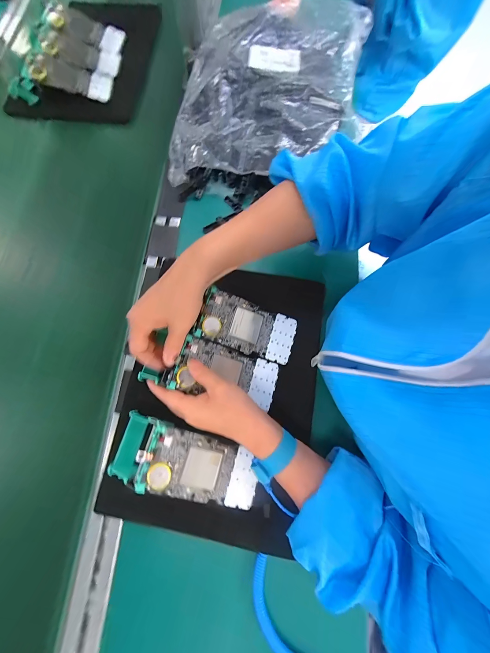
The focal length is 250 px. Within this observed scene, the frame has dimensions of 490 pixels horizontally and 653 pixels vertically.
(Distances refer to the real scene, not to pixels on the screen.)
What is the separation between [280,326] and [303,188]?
17.3cm

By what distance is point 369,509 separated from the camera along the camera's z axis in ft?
0.829

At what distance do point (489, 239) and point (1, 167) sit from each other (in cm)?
80.5

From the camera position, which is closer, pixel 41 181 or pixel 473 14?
pixel 41 181

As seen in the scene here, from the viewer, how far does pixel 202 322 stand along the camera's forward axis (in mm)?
326

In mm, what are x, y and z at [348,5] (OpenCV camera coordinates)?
(172, -535, 425)

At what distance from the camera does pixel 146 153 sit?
1.737ft

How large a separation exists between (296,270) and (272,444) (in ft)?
0.818

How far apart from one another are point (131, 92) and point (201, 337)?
58.9 cm

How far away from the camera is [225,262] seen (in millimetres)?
273

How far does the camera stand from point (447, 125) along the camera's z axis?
0.651 ft

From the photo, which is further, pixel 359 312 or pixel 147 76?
pixel 147 76

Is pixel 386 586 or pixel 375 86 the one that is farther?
pixel 375 86

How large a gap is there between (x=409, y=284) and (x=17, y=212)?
2.494ft

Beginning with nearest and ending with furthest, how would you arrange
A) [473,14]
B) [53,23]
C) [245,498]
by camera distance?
1. [245,498]
2. [53,23]
3. [473,14]

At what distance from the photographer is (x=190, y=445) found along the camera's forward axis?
0.966 feet

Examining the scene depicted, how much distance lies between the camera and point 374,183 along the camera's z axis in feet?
0.797

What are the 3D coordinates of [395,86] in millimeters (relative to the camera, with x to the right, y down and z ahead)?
(434, -694, 734)

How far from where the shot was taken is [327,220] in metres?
0.279

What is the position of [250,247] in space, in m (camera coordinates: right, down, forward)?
(0.006, -0.085, 0.275)

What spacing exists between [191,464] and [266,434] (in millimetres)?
98

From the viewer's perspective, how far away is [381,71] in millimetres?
698

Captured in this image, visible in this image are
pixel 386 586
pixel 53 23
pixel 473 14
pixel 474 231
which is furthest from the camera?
pixel 473 14
